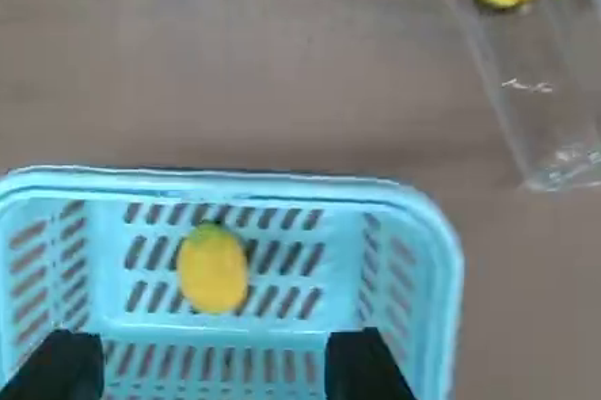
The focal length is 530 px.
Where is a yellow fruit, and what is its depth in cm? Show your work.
Pixel: (213, 267)
Edges: (212, 224), (212, 313)
Apparent size = 313 - 224 = 89 px
Physical size ≈ 8.1 cm
Depth = focal length * physical size / apparent size = 530 * 8.1 / 89 = 48.2 cm
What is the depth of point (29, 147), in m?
0.503
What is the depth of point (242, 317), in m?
0.530
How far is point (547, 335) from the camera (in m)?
0.529
